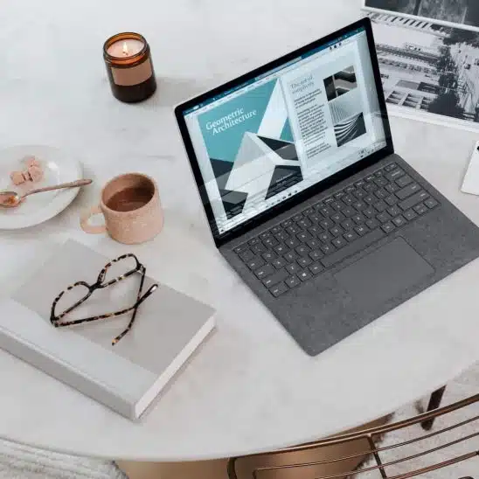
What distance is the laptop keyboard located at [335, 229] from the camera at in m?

1.51 meters

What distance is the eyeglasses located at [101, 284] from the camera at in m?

1.41 meters

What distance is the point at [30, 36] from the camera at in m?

1.79 meters

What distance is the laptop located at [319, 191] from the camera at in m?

1.55 meters

